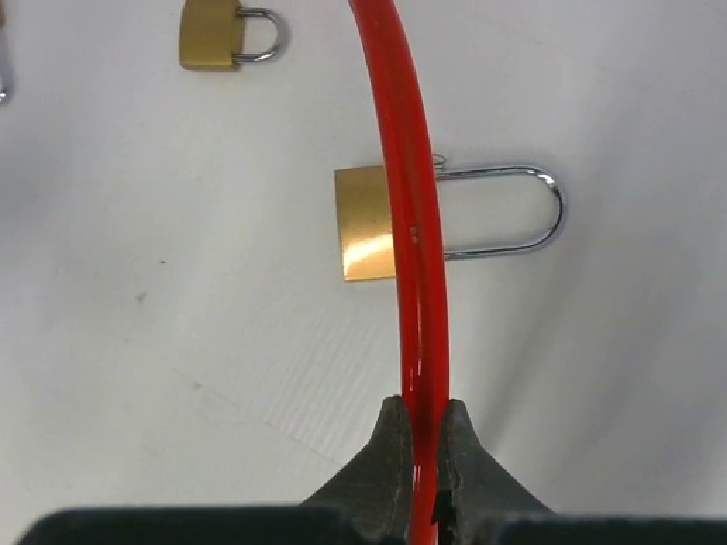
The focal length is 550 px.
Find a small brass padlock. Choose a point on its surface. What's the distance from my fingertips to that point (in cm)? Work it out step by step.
Where the fingertips would meet: at (429, 413), depth: about 14.9 cm
Small brass padlock: at (212, 27), depth: about 29.6 cm
Ahead = object depth - fingertip depth = 29.6 - 14.9 = 14.7 cm
Right of the fingertips: about -11.9 cm
Down from the fingertips: about -19.1 cm
Straight-line distance = sqrt(ahead^2 + right^2 + down^2) = sqrt(14.7^2 + (-11.9)^2 + (-19.1)^2) = 26.9 cm
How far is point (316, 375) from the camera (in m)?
0.30
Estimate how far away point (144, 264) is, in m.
0.31
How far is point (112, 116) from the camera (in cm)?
31.8
